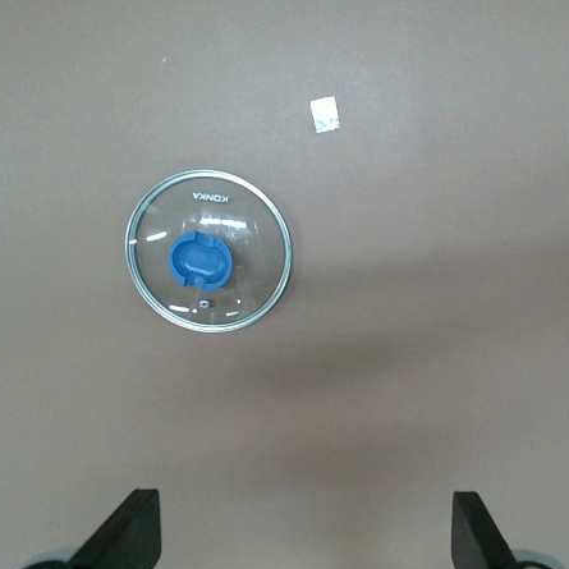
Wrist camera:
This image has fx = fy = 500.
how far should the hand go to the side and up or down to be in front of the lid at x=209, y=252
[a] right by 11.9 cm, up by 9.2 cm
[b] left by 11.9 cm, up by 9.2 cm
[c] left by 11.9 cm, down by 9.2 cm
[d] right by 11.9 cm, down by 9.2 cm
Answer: b
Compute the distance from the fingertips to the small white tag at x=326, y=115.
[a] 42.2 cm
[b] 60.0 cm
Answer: a
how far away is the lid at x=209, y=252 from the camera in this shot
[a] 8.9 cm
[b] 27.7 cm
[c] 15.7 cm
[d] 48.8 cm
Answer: d
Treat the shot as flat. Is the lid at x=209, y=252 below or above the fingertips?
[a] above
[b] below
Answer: a
